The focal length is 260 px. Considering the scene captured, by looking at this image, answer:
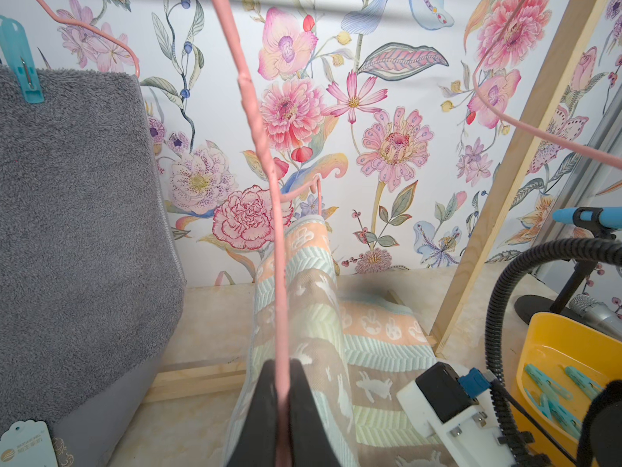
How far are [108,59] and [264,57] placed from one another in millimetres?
219

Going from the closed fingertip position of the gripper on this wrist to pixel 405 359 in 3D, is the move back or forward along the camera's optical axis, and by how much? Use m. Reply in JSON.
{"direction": "forward", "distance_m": 0.226}

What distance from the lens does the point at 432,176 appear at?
1.884 ft

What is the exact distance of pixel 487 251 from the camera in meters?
0.369

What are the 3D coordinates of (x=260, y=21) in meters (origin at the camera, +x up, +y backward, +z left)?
(0.285, -0.365, 0.074)

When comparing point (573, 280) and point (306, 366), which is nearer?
point (306, 366)

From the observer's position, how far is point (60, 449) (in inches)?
9.88

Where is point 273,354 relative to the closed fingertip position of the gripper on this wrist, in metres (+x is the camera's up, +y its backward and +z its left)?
(-0.024, -0.072, 0.015)

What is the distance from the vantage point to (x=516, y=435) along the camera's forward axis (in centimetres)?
18.5

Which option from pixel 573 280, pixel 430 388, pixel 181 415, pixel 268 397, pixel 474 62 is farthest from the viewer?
pixel 573 280

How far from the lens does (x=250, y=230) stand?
0.514m

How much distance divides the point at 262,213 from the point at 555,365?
562mm

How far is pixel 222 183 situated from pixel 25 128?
0.271 meters

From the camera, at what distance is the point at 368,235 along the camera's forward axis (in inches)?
23.68

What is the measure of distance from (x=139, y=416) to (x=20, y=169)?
0.313 metres

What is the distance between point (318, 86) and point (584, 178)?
2.195 feet

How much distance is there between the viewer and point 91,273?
26.2cm

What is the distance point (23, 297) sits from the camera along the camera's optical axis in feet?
0.727

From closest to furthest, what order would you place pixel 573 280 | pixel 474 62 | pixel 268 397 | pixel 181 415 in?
pixel 268 397, pixel 181 415, pixel 474 62, pixel 573 280

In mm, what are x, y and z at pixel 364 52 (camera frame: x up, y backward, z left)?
(272, -425, -83)

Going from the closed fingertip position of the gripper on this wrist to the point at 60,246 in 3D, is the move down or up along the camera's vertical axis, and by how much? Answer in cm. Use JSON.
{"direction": "up", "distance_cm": 3.6}

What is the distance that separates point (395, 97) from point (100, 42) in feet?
1.509

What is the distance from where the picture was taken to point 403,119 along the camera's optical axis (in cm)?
49.8

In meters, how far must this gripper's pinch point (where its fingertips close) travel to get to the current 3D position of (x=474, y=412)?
0.163

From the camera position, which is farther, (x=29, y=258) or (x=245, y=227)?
(x=245, y=227)

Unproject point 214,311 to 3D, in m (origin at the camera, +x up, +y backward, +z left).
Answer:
(-0.142, -0.499, 0.192)

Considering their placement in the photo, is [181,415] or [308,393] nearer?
[308,393]
